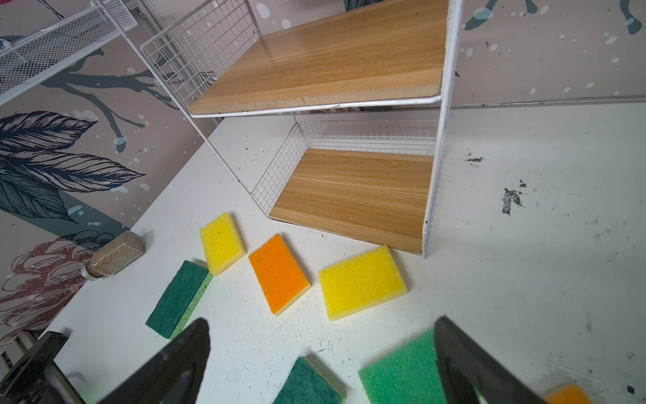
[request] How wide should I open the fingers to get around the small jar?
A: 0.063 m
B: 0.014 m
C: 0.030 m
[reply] A
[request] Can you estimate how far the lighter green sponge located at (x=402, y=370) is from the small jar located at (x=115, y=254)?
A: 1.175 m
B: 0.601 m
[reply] B
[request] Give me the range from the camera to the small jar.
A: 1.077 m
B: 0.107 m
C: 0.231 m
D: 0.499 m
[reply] D
